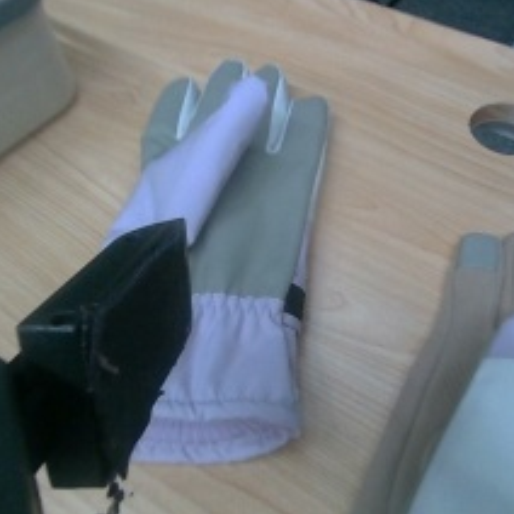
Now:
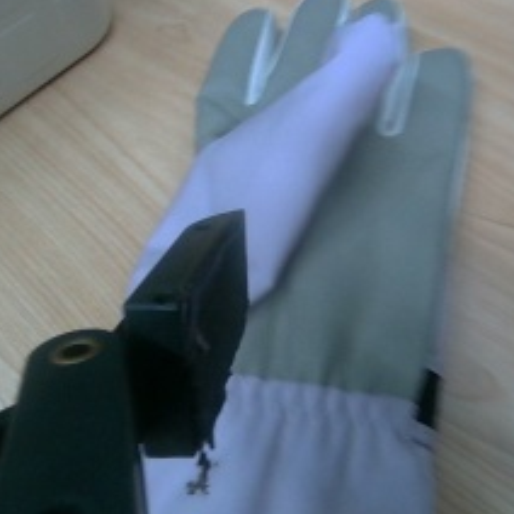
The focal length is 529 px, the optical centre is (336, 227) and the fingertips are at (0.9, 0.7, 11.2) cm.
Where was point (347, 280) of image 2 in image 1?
[242, 238]
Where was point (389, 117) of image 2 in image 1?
[272, 142]
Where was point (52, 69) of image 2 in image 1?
[32, 127]
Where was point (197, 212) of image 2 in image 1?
[143, 205]
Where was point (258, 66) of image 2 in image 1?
[183, 115]
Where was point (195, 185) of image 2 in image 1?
[140, 192]
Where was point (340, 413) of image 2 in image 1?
[236, 307]
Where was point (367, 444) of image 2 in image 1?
[252, 323]
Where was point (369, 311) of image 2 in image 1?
[256, 254]
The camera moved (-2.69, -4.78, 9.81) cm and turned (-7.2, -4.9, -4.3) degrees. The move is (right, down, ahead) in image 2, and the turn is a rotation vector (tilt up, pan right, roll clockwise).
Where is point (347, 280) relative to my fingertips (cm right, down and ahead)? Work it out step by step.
Same point in image 1: (242, 238)
Lens distortion: small
Without the rotation = (242, 238) rotated by (7.2, 4.9, 4.3) degrees = (290, 166)
Parallax in y = 166 - 280 = -114 px
Pixels from centre = 166 - 227 = -61 px
Depth = (focal length * move down - pixels from centre * move ahead) / parallax = (529 * (-4.78) - (-61) * 9.81) / (-114) = (-2528.62 - (-598.41)) / (-114) = -1930.21 / (-114) = 16.9 cm
Right of the camera = (x - centre x) * depth / focal length = (347 - 336) * 16.9 / 529 = 0.4 cm
Down from the camera = (y - centre y) * depth / focal length = (280 - 227) * 16.9 / 529 = 1.7 cm
Offset = (right, down, depth) - fingertips = (0.4, 1.7, 16.9) - (0.9, 0.7, 11.2) = (-0.5, 1.0, 5.7) cm
Between the fingers? no
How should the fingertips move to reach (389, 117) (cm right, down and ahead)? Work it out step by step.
Same point in image 1: (272, 142)
Lens distortion: small
Without the rotation = (272, 142) rotated by (7.2, 4.9, 4.3) degrees = (326, 70)
Parallax in x = 326 - 389 = -63 px
Pixels from centre = 326 - 336 = -10 px
Depth = (focal length * move right - pixels from centre * move ahead) / parallax = (529 * (-2.69) - (-10) * 9.81) / (-63) = (-1423.01 - (-98.1)) / (-63) = -1324.91 / (-63) = 21.0 cm
Right of the camera = (x - centre x) * depth / focal length = (389 - 336) * 21.0 / 529 = 2.1 cm
Down from the camera = (y - centre y) * depth / focal length = (117 - 227) * 21.0 / 529 = -4.4 cm
Offset = (right, down, depth) - fingertips = (2.1, -4.4, 21.0) - (0.9, 0.7, 11.2) = (1.2, -5.1, 9.8) cm
Between the fingers? no
